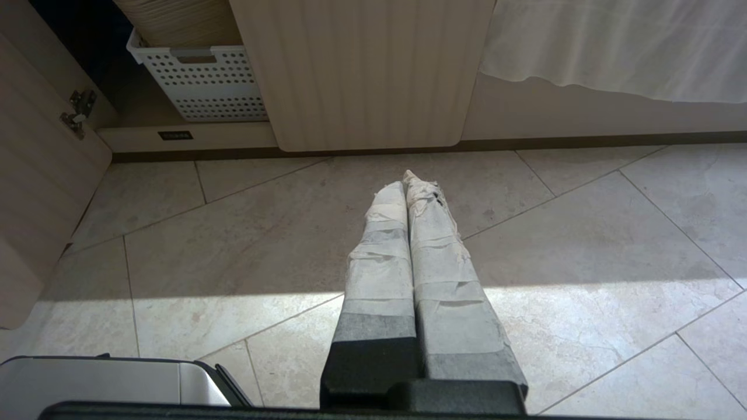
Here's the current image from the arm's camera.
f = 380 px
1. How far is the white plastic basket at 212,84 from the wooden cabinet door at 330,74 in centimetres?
28.2 centimeters.
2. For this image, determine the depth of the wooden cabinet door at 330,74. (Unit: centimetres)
69.9 centimeters.
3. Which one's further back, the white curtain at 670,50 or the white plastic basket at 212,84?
The white plastic basket.
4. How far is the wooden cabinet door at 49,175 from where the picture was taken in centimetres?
72.1 centimeters.
